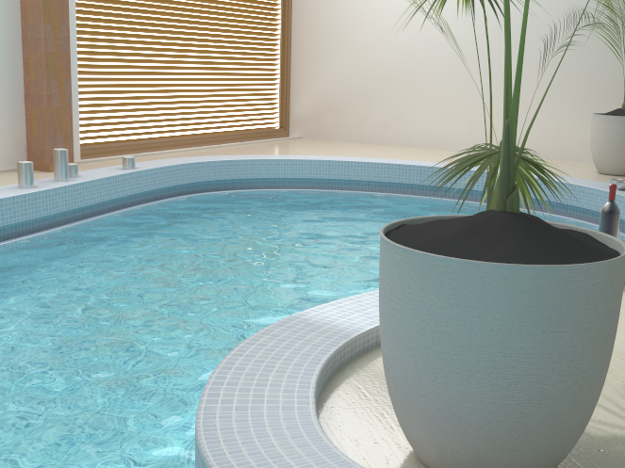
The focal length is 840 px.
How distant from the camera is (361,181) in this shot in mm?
9006

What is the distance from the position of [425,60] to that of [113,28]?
405 cm

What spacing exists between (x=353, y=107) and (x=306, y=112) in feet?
2.52

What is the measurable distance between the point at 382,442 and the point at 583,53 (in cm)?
860

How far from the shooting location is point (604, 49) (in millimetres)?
9859

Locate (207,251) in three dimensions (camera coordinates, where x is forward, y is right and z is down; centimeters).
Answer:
(597, -74, 13)

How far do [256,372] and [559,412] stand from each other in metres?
1.07

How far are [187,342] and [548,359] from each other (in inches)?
94.1

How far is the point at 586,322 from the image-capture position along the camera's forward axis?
2006mm

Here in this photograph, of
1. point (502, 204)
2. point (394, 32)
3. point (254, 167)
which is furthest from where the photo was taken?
point (394, 32)

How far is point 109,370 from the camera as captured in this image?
3670 millimetres

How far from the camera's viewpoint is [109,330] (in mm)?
4212

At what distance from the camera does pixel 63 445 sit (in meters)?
2.95

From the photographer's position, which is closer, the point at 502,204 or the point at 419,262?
the point at 419,262

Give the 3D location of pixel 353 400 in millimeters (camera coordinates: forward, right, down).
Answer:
(2754, 137, 552)

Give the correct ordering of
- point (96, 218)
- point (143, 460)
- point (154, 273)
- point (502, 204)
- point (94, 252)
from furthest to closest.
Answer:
point (96, 218)
point (94, 252)
point (154, 273)
point (143, 460)
point (502, 204)

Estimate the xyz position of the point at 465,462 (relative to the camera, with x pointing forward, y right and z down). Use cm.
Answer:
(214, 40, 59)

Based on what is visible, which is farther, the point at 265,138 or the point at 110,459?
the point at 265,138

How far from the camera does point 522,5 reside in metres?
10.3

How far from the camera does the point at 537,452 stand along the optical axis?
210 centimetres

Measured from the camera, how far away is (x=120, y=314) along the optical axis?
4.48 meters

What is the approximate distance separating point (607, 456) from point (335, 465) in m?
0.84

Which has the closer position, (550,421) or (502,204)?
(550,421)
